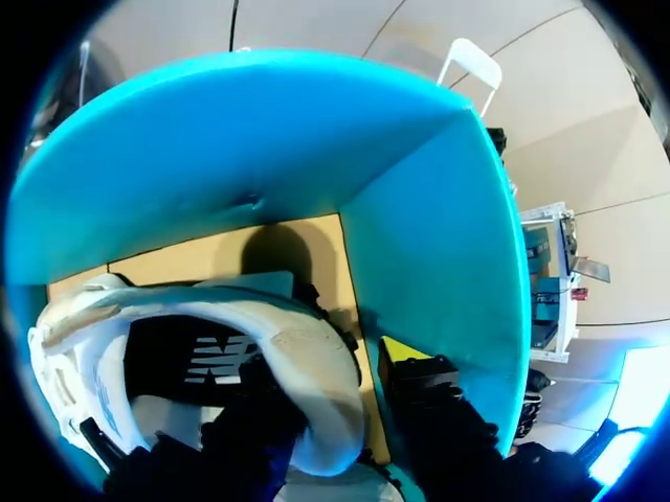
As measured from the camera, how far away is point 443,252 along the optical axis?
8.5cm

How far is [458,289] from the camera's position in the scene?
3.18 inches

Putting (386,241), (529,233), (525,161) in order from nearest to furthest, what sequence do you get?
(386,241) < (529,233) < (525,161)

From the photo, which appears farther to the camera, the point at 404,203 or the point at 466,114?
the point at 404,203

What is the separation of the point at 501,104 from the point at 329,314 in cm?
195.4

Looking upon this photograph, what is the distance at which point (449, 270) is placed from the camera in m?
0.083

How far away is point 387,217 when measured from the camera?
115 millimetres

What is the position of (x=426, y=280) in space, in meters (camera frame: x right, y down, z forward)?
(0.035, 0.011, 0.098)

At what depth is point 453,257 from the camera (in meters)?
0.080

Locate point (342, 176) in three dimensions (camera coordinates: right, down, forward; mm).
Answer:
(-3, -40, 103)

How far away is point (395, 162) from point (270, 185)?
0.194 ft

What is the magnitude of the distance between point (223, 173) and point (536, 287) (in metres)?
1.353

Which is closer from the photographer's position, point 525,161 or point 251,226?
point 251,226

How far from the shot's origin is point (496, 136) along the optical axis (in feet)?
3.362

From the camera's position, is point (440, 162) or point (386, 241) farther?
point (386, 241)

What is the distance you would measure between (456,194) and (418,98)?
0.121 ft

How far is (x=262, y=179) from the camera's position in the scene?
0.276 ft

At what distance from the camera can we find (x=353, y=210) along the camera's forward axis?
0.151 m

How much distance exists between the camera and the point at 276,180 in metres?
0.089

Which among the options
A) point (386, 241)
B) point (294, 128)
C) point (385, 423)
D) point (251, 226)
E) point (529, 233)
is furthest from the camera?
point (529, 233)

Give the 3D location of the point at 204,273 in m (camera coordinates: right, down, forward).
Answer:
(-0.105, 0.012, 0.134)

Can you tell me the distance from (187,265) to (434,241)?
0.159 meters

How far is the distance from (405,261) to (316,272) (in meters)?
0.078
